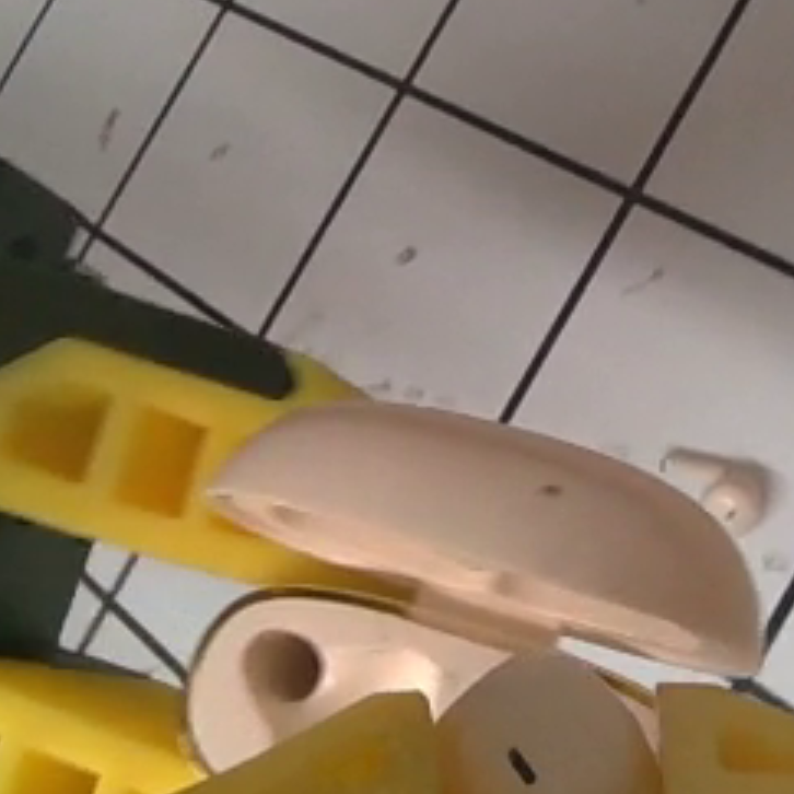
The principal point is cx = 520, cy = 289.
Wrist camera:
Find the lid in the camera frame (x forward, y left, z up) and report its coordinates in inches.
(4.3, 0.0, -0.8)

